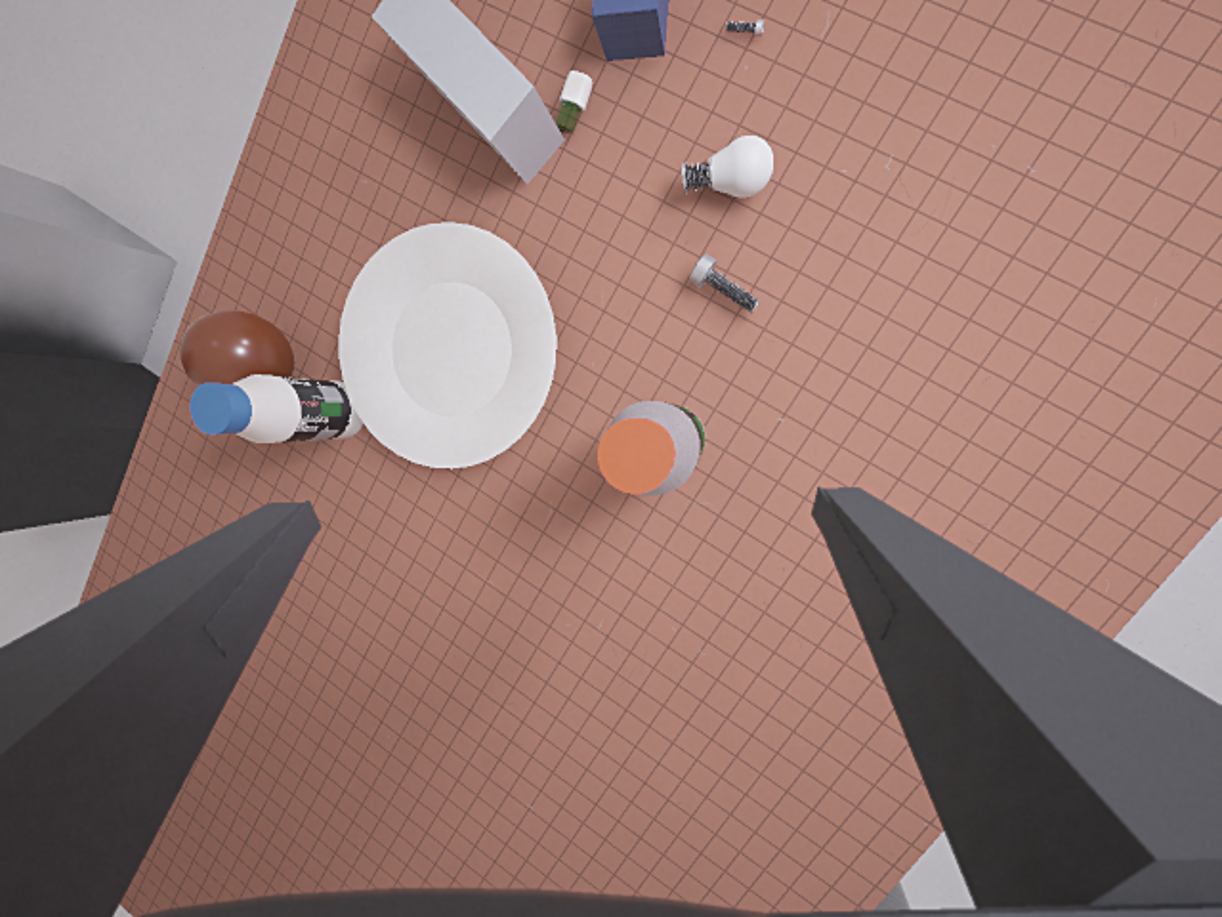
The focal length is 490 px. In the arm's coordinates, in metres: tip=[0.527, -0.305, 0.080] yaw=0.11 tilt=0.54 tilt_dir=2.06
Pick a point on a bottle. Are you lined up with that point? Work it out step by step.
Bottle: pixel (650, 447)
Going straight down, the gripper lands at: (643, 460)
Offset right in the picture ~ 0.003 m
Offset up in the picture ~ 0.005 m
Picture right, in the arm's axes = (cos(yaw), sin(yaw)) = (cos(0.11), sin(0.11)) = (0.994, 0.110)
Picture up, in the arm's axes = (-sin(yaw), cos(yaw)) = (-0.110, 0.994)
Move = offset right * picture right + offset up * picture up = 0.003 * (0.994, 0.110) + 0.005 * (-0.110, 0.994) = (0.002, 0.005) m
Goal = tip + move = (0.527, -0.305) + (0.002, 0.005) = (0.529, -0.300) m
Length of the move = sqrt(0.002**2 + 0.005**2) = 0.005 m
Lined up (within 0.02 m)? 0.005 < 0.02, so yes
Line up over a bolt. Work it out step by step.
Bolt: pixel (720, 283)
Going straight down, the gripper lands at: (643, 460)
Offset right in the picture ~ 0.030 m
Offset up in the picture ~ 0.096 m
Picture right, in the arm's axes = (cos(yaw), sin(yaw)) = (cos(0.11), sin(0.11)) = (0.994, 0.110)
Picture up, in the arm's axes = (-sin(yaw), cos(yaw)) = (-0.110, 0.994)
Move = offset right * picture right + offset up * picture up = 0.030 * (0.994, 0.110) + 0.096 * (-0.110, 0.994) = (0.019, 0.099) m
Goal = tip + move = (0.527, -0.305) + (0.019, 0.099) = (0.546, -0.206) m
Length of the move = sqrt(0.019**2 + 0.099**2) = 0.101 m
Lined up already (within 0.02 m)? 0.101 >= 0.02, so no
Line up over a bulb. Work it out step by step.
Bulb: pixel (734, 169)
Going straight down, the gripper lands at: (643, 460)
Offset right in the picture ~ 0.038 m
Offset up in the picture ~ 0.155 m
Picture right, in the arm's axes = (cos(yaw), sin(yaw)) = (cos(0.11), sin(0.11)) = (0.994, 0.110)
Picture up, in the arm's axes = (-sin(yaw), cos(yaw)) = (-0.110, 0.994)
Move = offset right * picture right + offset up * picture up = 0.038 * (0.994, 0.110) + 0.155 * (-0.110, 0.994) = (0.021, 0.158) m
Goal = tip + move = (0.527, -0.305) + (0.021, 0.158) = (0.548, -0.147) m
Length of the move = sqrt(0.021**2 + 0.158**2) = 0.159 m
Lined up already (within 0.02 m)? 0.159 >= 0.02, so no
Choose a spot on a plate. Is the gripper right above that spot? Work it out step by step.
Plate: pixel (447, 344)
Going straight down, the gripper lands at: (643, 460)
Offset right in the picture ~ -0.163 m
Offset up in the picture ~ 0.073 m
Picture right, in the arm's axes = (cos(yaw), sin(yaw)) = (cos(0.11), sin(0.11)) = (0.994, 0.110)
Picture up, in the arm's axes = (-sin(yaw), cos(yaw)) = (-0.110, 0.994)
Move = offset right * picture right + offset up * picture up = -0.163 * (0.994, 0.110) + 0.073 * (-0.110, 0.994) = (-0.170, 0.055) m
Goal = tip + move = (0.527, -0.305) + (-0.170, 0.055) = (0.357, -0.250) m
Length of the move = sqrt((-0.170)**2 + 0.055**2) = 0.179 m
Lined up (within 0.02 m)? 0.179 >= 0.02, so no
